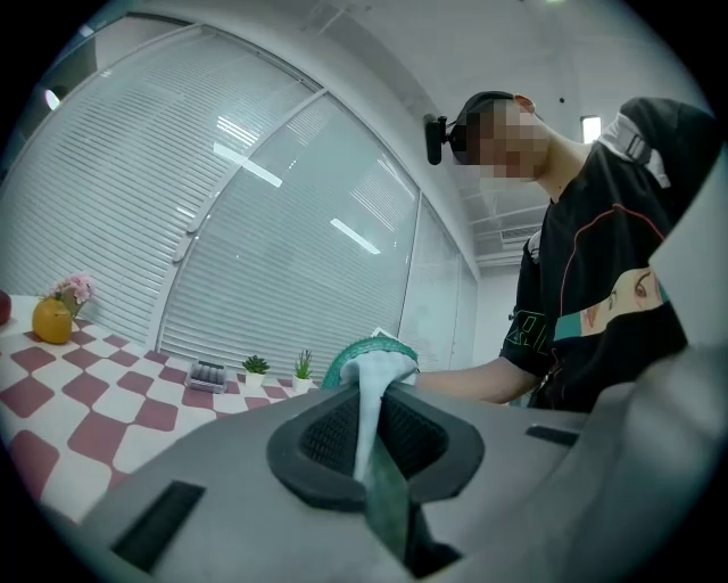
Operator: Estimate depth: the surface at 287,233. (Unit: m)
Robot: 0.61 m
Operator: Does the surface at 397,257 or the surface at 486,343 sit farther from the camera?
Robot: the surface at 486,343
Operator: Tell me the distance from the viewpoint to the surface at 256,305. (Unit: m)
Robot: 0.53 m
Operator: How far is it from the surface at 444,322 over to the surface at 256,305 (m)?
Robot: 1.57 m
Operator: Estimate how far the surface at 520,252 lies from the surface at 287,233 in the physical scene. (Unit: m)
Robot: 3.21 m
Operator: Next: the surface at 520,252 or the surface at 444,322, which is closer to the camera?
Robot: the surface at 444,322
